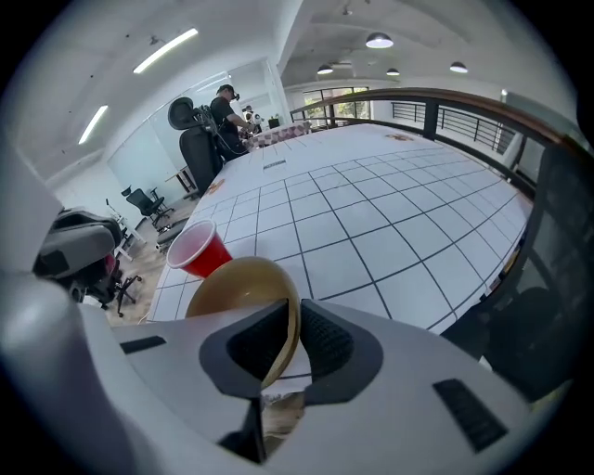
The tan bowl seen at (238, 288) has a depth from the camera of 14.1 centimetres.
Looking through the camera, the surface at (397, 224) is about 18.1 centimetres away.
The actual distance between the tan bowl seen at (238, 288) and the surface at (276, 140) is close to 180.3 centimetres.
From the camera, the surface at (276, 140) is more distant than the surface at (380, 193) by 127.8 centimetres.
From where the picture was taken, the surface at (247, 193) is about 38.1 centimetres away.
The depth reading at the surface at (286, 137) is 153.1 centimetres.
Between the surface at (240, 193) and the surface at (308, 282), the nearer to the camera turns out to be the surface at (308, 282).
